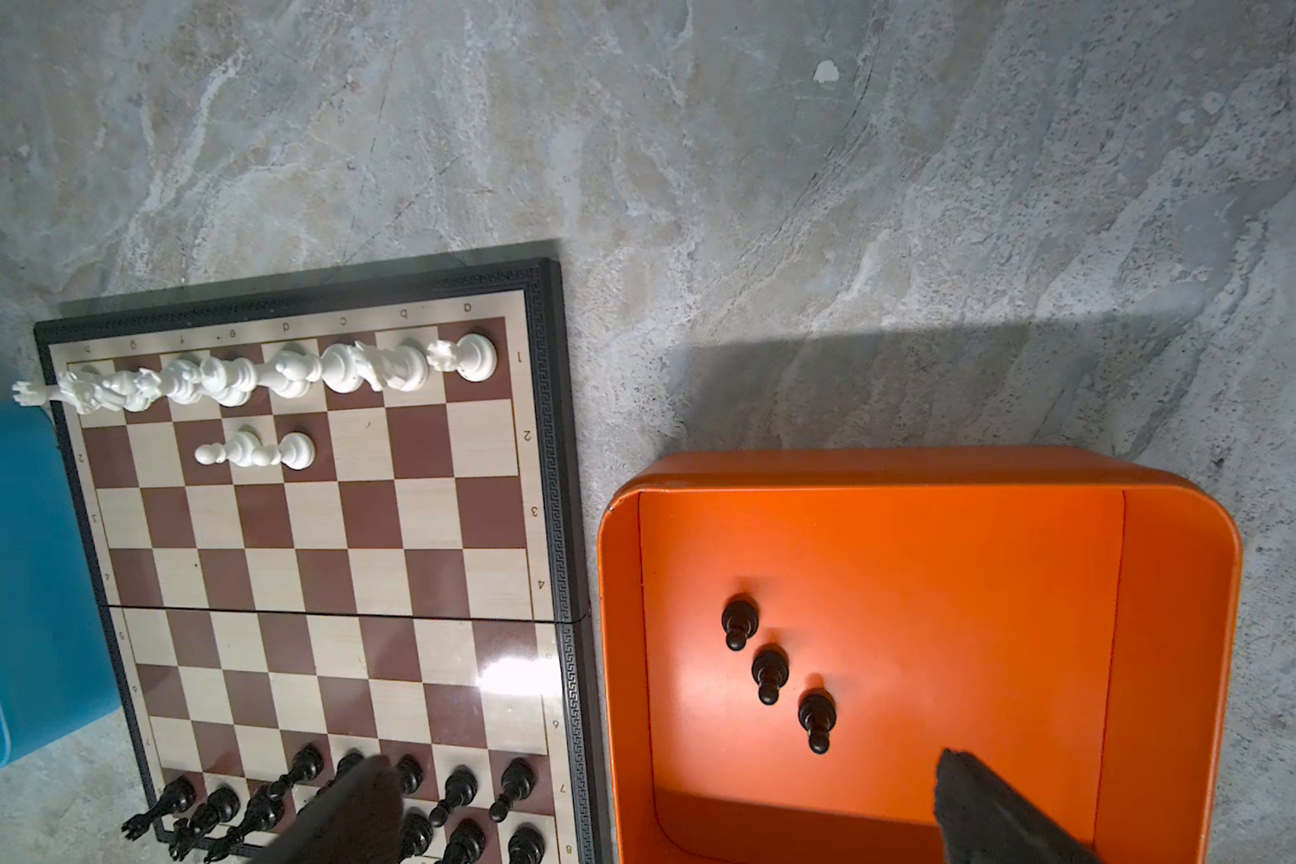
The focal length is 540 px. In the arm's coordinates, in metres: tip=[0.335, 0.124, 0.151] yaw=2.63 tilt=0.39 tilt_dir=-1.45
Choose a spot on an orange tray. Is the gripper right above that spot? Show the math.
Orange tray: at (999, 597)
Going straight down, the gripper lands at: (736, 547)
Error right in the picture: about 0.101 m
Error up in the picture: about -0.013 m
Picture right, in the arm's axes = (cos(yaw), sin(yaw)) = (cos(2.63), sin(2.63)) = (-0.872, 0.490)
Picture up, in the arm's axes = (-sin(yaw), cos(yaw)) = (-0.490, -0.872)
Move = error right * picture right + error up * picture up = 0.101 * (-0.872, 0.490) + (-0.013) * (-0.490, -0.872) = (-0.082, 0.061) m
Goal = tip + move = (0.335, 0.124) + (-0.082, 0.061) = (0.253, 0.185) m
Length of the move = sqrt((-0.082)^2 + 0.061^2) = 0.102 m
Lined up (within 0.02 m)? 0.102 >= 0.02, so no
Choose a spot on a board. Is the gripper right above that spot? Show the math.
Board: at (345, 604)
Going straight down, the gripper lands at: (736, 547)
Error right in the picture: about -0.189 m
Error up in the picture: about -0.035 m
Picture right, in the arm's axes = (cos(yaw), sin(yaw)) = (cos(2.63), sin(2.63)) = (-0.872, 0.490)
Picture up, in the arm's axes = (-sin(yaw), cos(yaw)) = (-0.490, -0.872)
Move = error right * picture right + error up * picture up = -0.189 * (-0.872, 0.490) + (-0.035) * (-0.490, -0.872) = (0.182, -0.062) m
Goal = tip + move = (0.335, 0.124) + (0.182, -0.062) = (0.517, 0.062) m
Length of the move = sqrt(0.182^2 + (-0.062)^2) = 0.192 m
Lined up (within 0.02 m)? 0.192 >= 0.02, so no
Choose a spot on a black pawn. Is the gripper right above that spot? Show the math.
Black pawn: at (173, 801)
Going straight down, the gripper lands at: (736, 547)
Error right in the picture: about -0.314 m
Error up in the picture: about -0.153 m
Picture right, in the arm's axes = (cos(yaw), sin(yaw)) = (cos(2.63), sin(2.63)) = (-0.872, 0.490)
Picture up, in the arm's axes = (-sin(yaw), cos(yaw)) = (-0.490, -0.872)
Move = error right * picture right + error up * picture up = -0.314 * (-0.872, 0.490) + (-0.153) * (-0.490, -0.872) = (0.349, -0.020) m
Goal = tip + move = (0.335, 0.124) + (0.349, -0.020) = (0.684, 0.104) m
Length of the move = sqrt(0.349^2 + (-0.020)^2) = 0.350 m
Lined up (within 0.02 m)? 0.350 >= 0.02, so no
